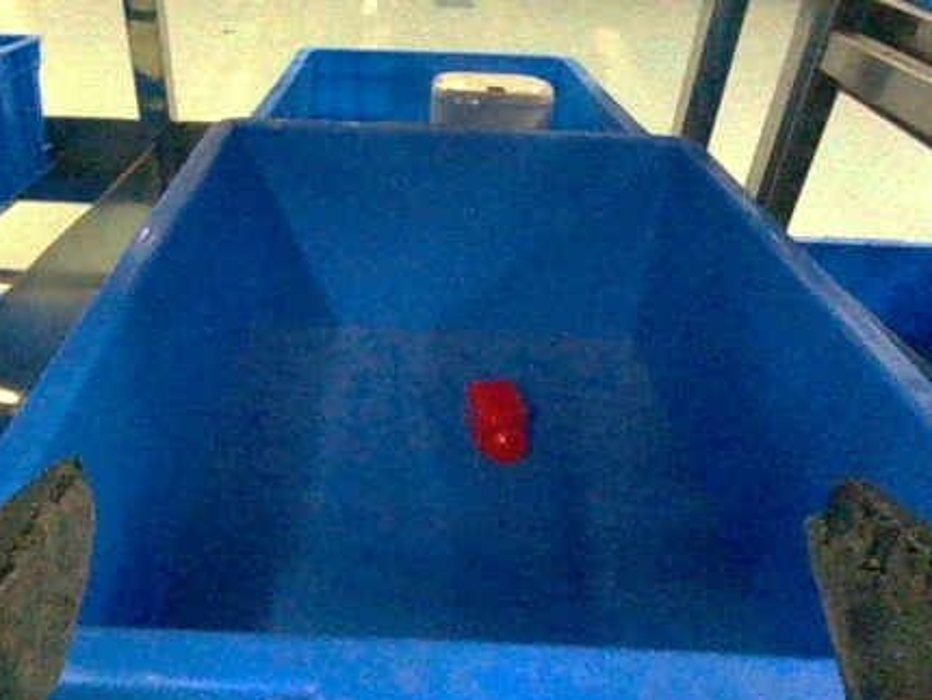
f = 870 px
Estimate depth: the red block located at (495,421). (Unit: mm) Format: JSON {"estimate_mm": 557}
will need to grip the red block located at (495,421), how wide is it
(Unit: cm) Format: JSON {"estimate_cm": 4}
